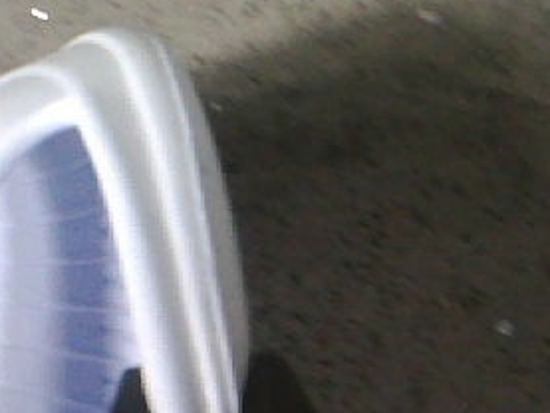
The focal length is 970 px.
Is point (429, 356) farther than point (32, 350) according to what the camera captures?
Yes

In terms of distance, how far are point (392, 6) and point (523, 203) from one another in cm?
6.0

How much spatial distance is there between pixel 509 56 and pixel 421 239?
4.6 centimetres

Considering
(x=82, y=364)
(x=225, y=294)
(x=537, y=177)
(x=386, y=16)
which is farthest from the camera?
(x=386, y=16)

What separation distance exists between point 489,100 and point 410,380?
2.60 inches

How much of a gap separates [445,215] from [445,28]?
4.4cm

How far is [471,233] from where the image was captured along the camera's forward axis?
22.2 cm

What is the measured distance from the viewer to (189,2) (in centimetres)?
28.2

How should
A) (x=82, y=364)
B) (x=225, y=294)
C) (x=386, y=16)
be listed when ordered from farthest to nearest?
(x=386, y=16) → (x=82, y=364) → (x=225, y=294)

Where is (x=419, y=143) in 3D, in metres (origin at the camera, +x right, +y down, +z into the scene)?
(0.034, -0.015, 0.232)

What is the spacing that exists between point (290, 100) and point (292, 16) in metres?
0.023

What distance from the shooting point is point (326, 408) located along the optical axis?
0.782 feet

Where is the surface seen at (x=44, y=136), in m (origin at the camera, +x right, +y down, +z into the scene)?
(-0.032, -0.010, 0.134)

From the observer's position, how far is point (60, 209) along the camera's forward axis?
171 millimetres

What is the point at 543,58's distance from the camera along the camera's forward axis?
0.710 feet

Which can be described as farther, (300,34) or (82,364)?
(300,34)

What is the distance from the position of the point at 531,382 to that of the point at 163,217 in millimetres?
126

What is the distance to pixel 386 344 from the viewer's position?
0.231m

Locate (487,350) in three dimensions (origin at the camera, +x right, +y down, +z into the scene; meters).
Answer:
(0.046, 0.031, 0.216)

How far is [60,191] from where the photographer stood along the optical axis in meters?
0.171

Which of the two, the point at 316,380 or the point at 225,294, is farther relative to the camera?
the point at 316,380

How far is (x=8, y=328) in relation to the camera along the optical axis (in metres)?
0.175

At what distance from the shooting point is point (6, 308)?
17.6 cm
